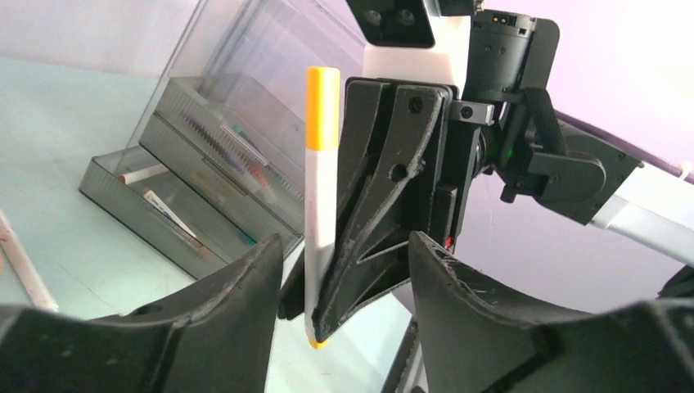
Operator: Is the surface at <670, 91> or is the surface at <64, 377> the farther one from the camera?
Robot: surface at <670, 91>
Operator: how far away is the surface at <548, 65> from the camera in this shot
Answer in millimeters. No need to be exact. Number only.
Robot: 224
Operator: Which of the two, the surface at <198, 303> or the surface at <416, 170>, is further from the camera?
Robot: surface at <416, 170>
Operator: Give the depth of the surface at <434, 69> relative to the camera. Answer in millimeters. No need to be exact. Number only.
Robot: 176
Operator: What's the depth of the surface at <367, 24> in this frame (millimeters)? No need to be exact. Number only.
Robot: 181
Operator: Between the surface at <64, 377> and the surface at <367, 24>, how far is it (millimeters)? No need to be exact. Number only.
Robot: 184
